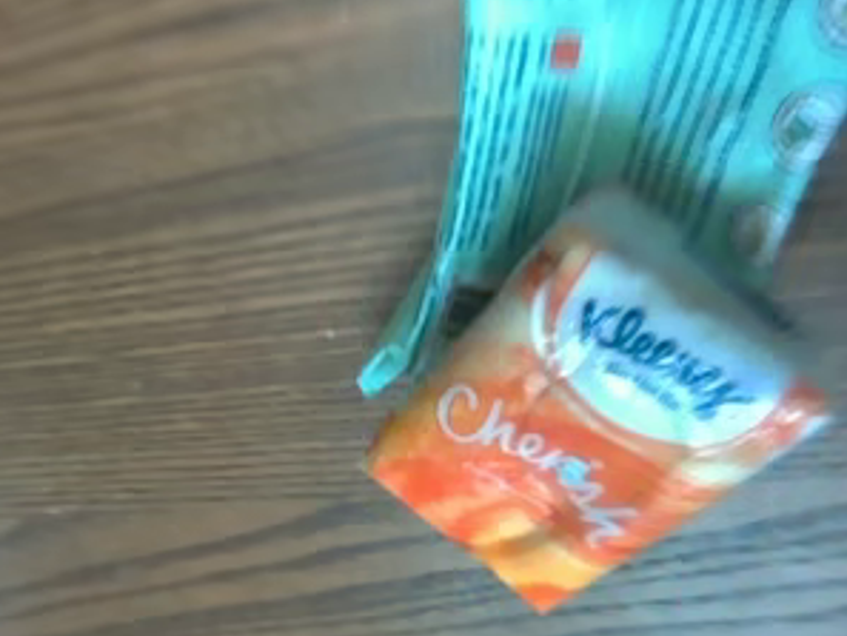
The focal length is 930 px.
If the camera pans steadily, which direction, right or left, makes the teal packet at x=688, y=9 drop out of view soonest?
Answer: Left.
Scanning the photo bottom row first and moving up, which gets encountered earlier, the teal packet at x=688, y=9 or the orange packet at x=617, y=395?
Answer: The orange packet.
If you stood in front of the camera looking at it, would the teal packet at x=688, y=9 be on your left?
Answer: Yes.
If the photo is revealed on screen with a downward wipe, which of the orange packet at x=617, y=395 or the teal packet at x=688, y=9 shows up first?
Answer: The teal packet.
